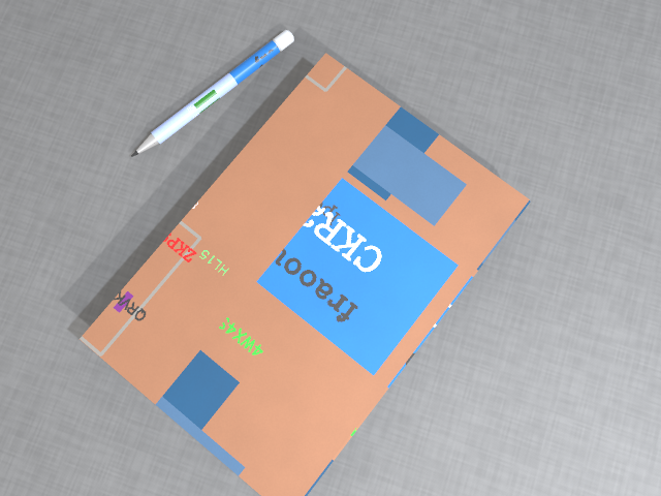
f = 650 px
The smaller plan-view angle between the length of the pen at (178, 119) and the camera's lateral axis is 40°.
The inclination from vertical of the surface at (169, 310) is 90°.
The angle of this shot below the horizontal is 78°.
